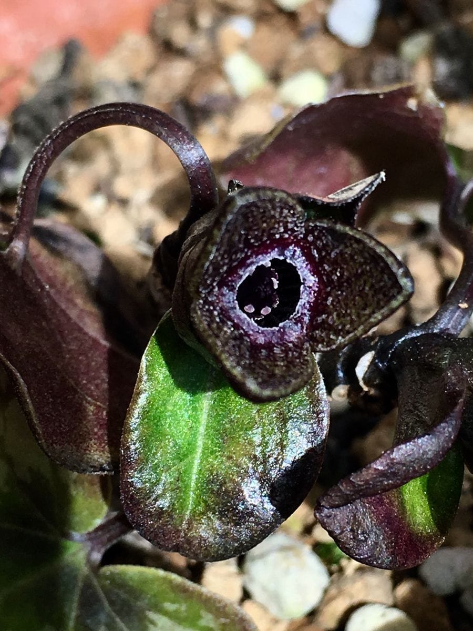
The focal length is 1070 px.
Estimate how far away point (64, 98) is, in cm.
13.0
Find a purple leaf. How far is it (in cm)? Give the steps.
Pixel: (408, 469)
Endpoints: (372, 564), (451, 338)
Size in pixels = √((451 − 372)² + (564 − 338)²) = 239 px
True size ≈ 1.8 cm
Depth = focal length × true size ÷ size in pixels = 1070 × 1.8 ÷ 239 = 8.1 cm
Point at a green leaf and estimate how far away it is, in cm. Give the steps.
Pixel: (214, 454)
Endpoints: (138, 384), (284, 518)
Size in pixels = √((284 − 138)² + (518 − 384)²) = 198 px
True size ≈ 1.6 cm
Depth = focal length × true size ÷ size in pixels = 1070 × 1.6 ÷ 198 = 8.6 cm
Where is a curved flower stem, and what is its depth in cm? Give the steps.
Pixel: (105, 120)
Endpoints: (20, 188), (199, 146)
Size in pixels = √((199 − 20)² + (188 − 146)²) = 184 px
True size ≈ 1.5 cm
Depth = focal length × true size ÷ size in pixels = 1070 × 1.5 ÷ 184 = 8.7 cm
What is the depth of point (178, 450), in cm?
8.5
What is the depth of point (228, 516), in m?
0.09
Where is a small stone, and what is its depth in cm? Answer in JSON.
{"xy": [285, 577], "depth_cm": 10.0}
